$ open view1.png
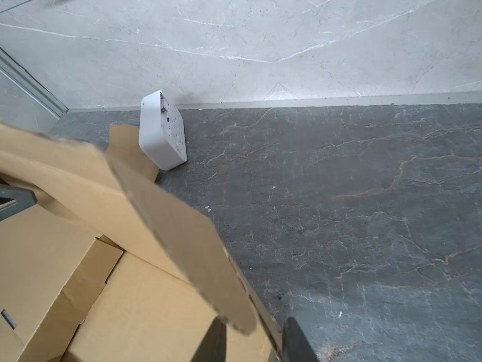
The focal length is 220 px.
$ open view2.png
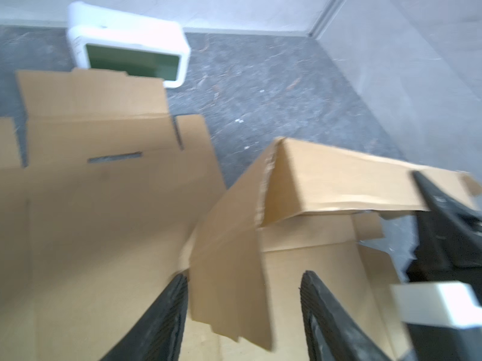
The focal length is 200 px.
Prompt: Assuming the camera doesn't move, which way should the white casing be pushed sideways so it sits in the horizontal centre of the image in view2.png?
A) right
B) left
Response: A

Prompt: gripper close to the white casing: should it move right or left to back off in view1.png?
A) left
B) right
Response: B

